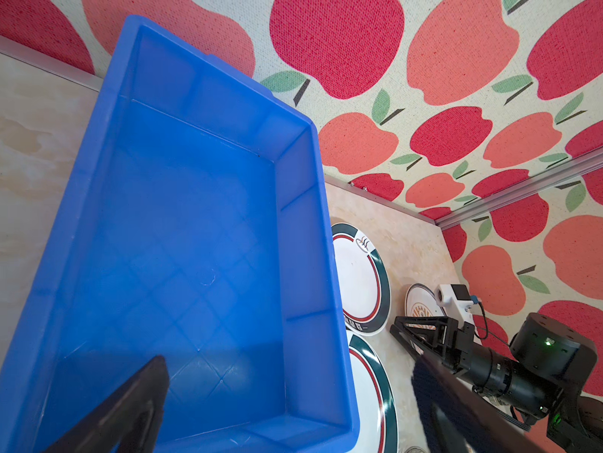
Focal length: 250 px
Say the blue plastic bin @ column 188, row 266 is blown rightward. Does it drift toward the edge or the middle of the image?
the middle
Should a person facing the camera turn left to look at the blue plastic bin @ column 188, row 266?
no
